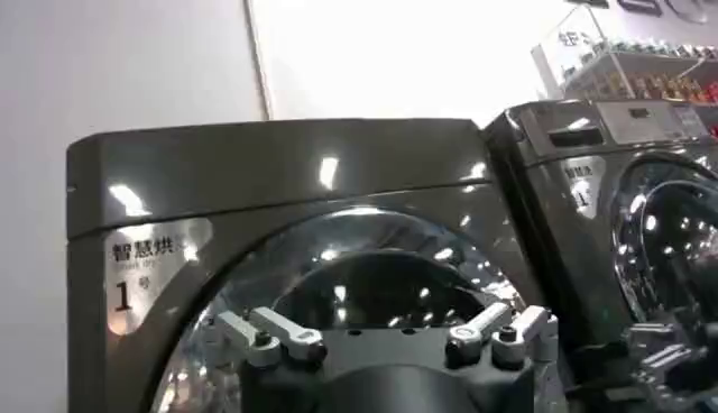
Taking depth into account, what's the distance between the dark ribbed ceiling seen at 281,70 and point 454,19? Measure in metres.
Not visible.

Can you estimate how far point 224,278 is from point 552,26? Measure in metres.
2.386 m.

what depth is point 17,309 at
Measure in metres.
0.917 m.

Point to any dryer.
281,180

